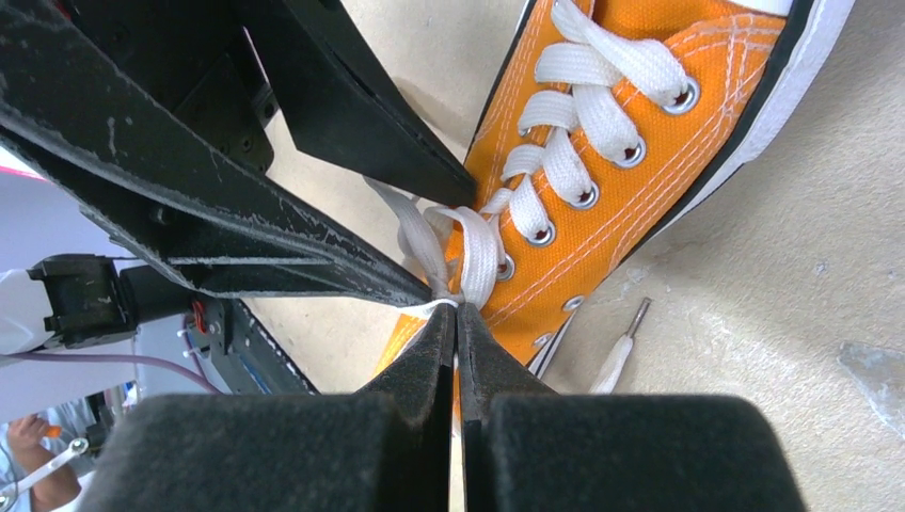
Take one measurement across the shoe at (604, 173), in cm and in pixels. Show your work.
Physical size ≈ 7.7 cm
Edge pixels: (503, 65), (659, 232)
Size in pixels = √((659 - 503)² + (232 - 65)²) = 229 px
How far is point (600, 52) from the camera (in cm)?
11.7
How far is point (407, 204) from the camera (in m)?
0.166
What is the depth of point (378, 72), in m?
0.142
